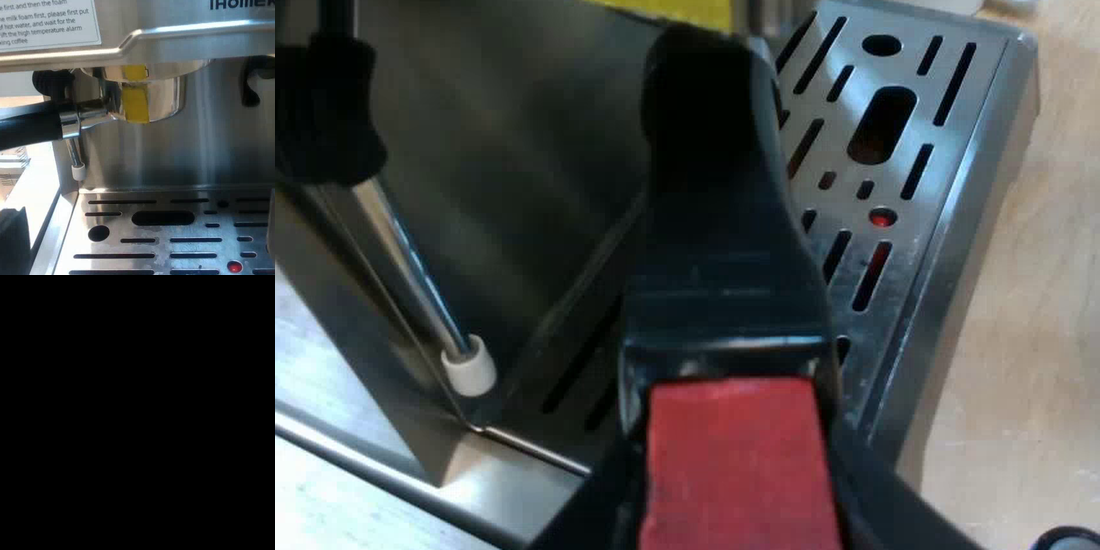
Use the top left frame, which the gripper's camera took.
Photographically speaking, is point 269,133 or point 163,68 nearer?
point 163,68

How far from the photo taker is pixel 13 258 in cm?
9.6

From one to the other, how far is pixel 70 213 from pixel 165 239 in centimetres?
9.7

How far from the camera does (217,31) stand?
16.3cm

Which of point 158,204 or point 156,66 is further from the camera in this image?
point 158,204

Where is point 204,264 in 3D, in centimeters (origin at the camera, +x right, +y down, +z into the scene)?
(5.1, 9.7, 27.1)

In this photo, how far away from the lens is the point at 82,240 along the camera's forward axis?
0.995 feet

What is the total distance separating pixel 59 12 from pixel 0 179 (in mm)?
304

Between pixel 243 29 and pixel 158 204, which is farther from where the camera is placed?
pixel 158 204

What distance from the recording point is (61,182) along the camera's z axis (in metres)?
0.360

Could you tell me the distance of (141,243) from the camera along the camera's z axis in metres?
0.294

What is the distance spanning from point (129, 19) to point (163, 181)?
213 mm

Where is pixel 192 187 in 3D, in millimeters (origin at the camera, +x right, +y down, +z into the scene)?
(54, 49, 347)

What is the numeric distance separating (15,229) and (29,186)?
0.303 m

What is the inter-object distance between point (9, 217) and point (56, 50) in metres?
0.101

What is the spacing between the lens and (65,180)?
359 millimetres

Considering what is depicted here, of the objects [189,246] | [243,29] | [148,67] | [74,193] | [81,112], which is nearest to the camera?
[243,29]

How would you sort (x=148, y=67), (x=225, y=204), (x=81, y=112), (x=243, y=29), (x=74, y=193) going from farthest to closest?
(x=74, y=193) → (x=225, y=204) → (x=81, y=112) → (x=148, y=67) → (x=243, y=29)

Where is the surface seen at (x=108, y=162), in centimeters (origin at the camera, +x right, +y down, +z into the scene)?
(-2.8, 2.4, 34.3)

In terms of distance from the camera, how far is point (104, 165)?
0.345m

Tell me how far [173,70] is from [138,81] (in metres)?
0.020

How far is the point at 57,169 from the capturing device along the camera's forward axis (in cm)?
35.4

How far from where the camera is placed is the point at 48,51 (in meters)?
0.175
